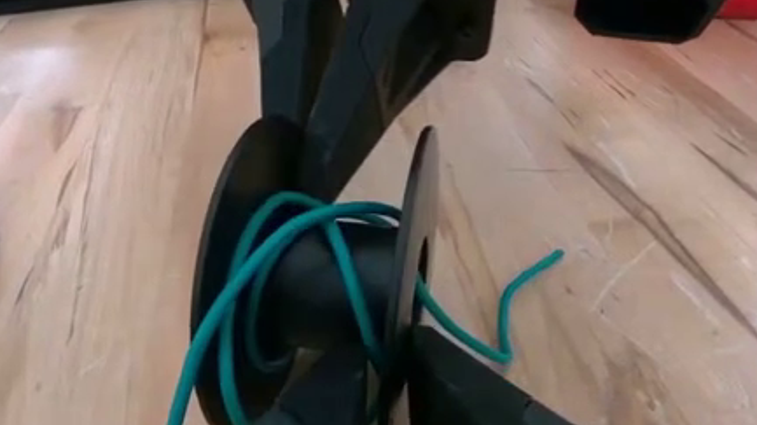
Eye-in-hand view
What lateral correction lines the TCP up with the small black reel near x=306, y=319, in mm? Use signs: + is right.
-16

